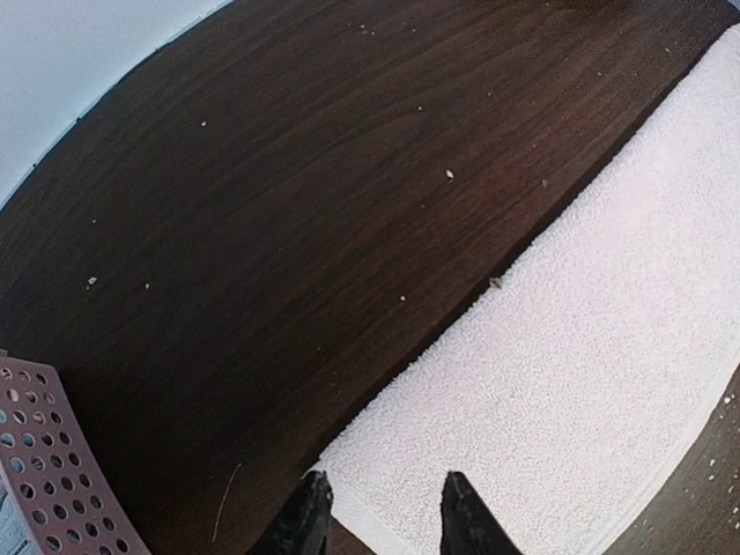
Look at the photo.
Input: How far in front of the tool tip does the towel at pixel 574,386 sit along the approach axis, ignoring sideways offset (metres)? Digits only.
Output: 0.085
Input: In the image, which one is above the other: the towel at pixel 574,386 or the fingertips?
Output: the towel at pixel 574,386
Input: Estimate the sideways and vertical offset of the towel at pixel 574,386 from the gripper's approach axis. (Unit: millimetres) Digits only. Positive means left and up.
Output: [-101, -36]
